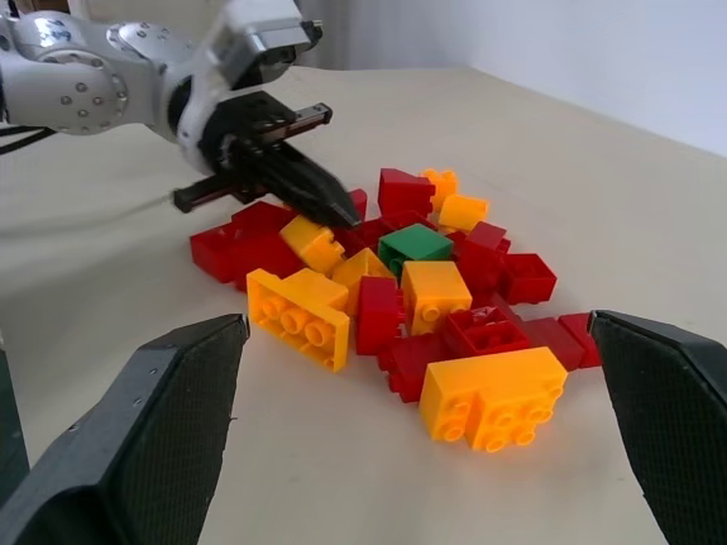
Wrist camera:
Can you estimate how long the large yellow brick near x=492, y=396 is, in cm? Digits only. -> 6.5
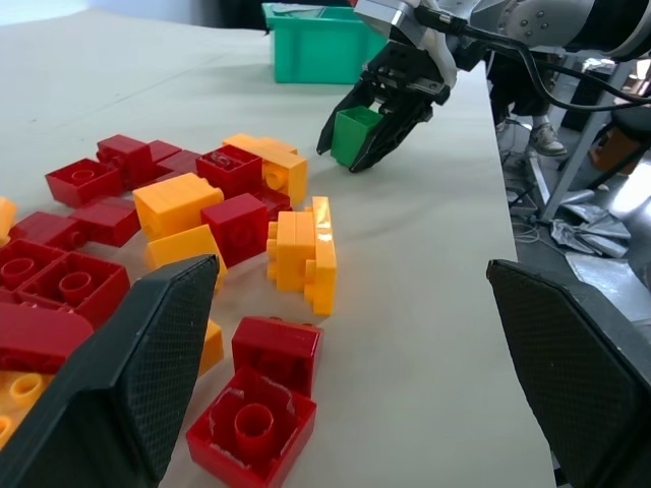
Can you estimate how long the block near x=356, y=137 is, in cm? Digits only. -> 4.7
